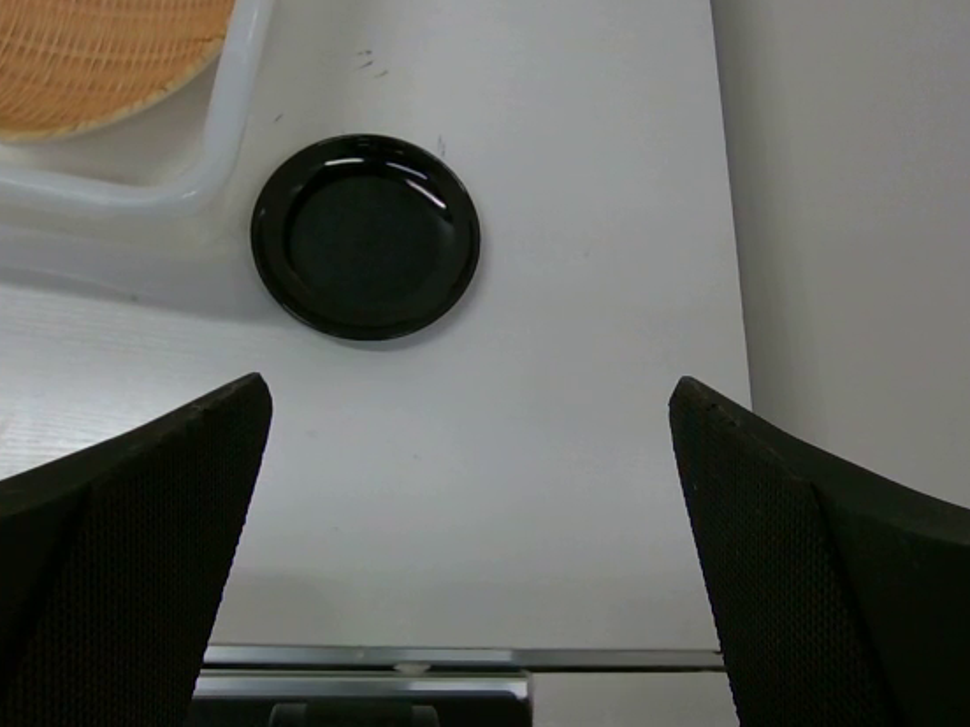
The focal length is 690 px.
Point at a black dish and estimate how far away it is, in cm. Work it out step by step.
Location: (364, 234)
Edge pixels: (252, 237), (478, 237)
Size in the image = 478 − 252 = 226 px
Physical size ≈ 14.6 cm
Distance from the camera = focal length × physical size ÷ size in the image = 690 × 14.6 ÷ 226 = 44.6 cm
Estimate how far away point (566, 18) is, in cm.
56.5
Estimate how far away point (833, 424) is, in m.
0.463
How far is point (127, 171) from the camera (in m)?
0.451
